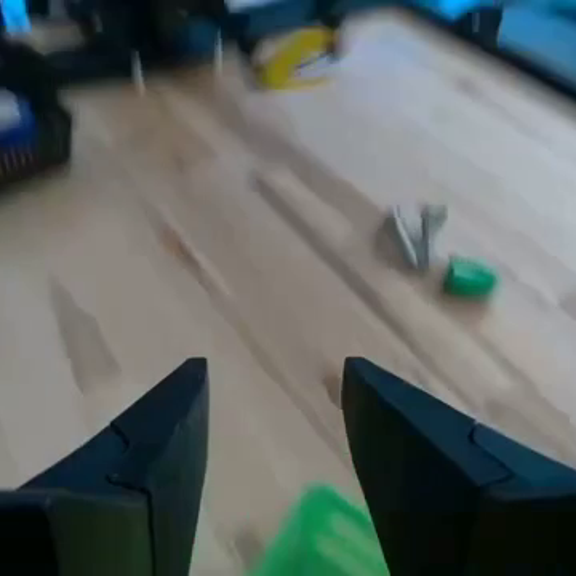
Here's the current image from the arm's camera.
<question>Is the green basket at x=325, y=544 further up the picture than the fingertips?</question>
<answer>no</answer>
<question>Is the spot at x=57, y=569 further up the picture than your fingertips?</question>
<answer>no</answer>
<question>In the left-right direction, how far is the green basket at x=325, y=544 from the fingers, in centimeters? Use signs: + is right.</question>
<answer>+3.5</answer>
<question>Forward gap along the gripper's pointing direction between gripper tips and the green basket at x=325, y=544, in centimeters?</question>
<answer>10.5</answer>
